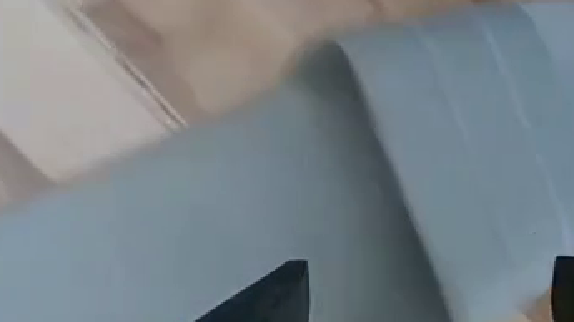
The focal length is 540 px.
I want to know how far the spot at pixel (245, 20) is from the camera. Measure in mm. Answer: 202
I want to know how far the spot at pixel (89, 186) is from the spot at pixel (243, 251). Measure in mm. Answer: 53
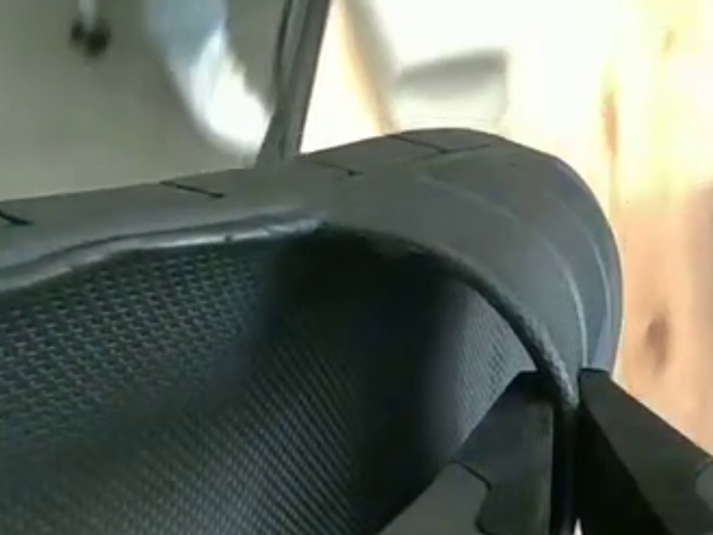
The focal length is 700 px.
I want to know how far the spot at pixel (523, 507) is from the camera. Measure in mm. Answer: 63
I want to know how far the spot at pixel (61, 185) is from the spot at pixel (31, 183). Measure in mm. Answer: 48
